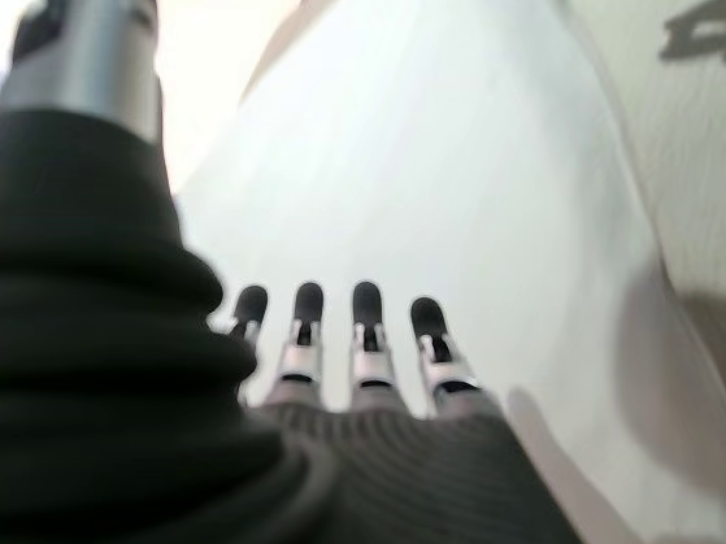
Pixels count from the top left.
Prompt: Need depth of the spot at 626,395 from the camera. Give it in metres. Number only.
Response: 0.282

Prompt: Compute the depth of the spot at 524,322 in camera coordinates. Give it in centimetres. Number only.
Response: 31.0

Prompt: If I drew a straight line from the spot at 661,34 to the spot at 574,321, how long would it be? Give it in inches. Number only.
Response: 9.9

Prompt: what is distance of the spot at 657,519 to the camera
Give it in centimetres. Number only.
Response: 26.2

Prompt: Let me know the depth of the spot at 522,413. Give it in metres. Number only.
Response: 0.294

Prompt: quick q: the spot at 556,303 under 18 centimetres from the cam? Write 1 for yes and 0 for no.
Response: 0

